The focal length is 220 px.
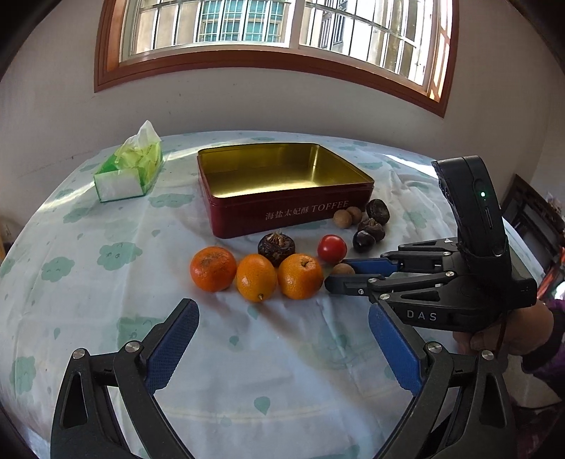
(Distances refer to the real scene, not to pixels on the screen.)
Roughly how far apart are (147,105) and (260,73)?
41.4 centimetres

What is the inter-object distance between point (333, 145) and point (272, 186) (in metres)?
0.368

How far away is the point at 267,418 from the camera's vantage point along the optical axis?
0.110m

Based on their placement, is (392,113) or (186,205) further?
(392,113)

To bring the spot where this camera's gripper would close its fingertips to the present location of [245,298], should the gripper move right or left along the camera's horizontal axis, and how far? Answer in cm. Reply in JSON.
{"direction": "left", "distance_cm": 3.3}

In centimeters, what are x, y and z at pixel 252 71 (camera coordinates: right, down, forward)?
(-10.5, -56.6, 56.9)

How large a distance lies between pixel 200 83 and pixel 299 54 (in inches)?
13.96

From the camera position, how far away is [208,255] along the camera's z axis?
178mm

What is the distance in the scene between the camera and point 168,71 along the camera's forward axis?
490 mm

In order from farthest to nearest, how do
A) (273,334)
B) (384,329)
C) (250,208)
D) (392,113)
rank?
(392,113), (250,208), (273,334), (384,329)

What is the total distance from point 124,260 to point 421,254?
0.303 meters

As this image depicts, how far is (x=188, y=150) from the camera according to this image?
0.449 metres

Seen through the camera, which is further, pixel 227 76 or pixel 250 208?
pixel 227 76

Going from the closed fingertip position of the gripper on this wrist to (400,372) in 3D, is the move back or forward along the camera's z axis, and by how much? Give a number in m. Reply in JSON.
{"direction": "back", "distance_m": 0.062}

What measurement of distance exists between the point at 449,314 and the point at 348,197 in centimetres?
21.8

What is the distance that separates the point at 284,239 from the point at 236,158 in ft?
0.724

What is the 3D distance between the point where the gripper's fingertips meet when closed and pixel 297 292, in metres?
0.048

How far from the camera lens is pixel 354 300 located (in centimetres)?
19.6

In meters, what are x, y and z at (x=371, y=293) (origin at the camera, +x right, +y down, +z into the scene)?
(0.067, 0.041, 0.152)

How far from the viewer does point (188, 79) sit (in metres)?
0.535

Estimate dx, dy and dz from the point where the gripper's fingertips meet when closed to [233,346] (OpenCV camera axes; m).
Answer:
(-0.038, 0.048, 0.019)

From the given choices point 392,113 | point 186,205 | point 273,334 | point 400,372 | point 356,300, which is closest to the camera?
point 400,372

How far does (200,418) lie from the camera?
102 mm

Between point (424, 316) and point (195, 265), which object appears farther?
point (195, 265)

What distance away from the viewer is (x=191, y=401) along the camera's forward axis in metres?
0.110

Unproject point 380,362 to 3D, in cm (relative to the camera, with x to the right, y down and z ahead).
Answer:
(8.1, 10.3, 14.7)

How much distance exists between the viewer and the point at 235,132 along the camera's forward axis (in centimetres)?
59.2
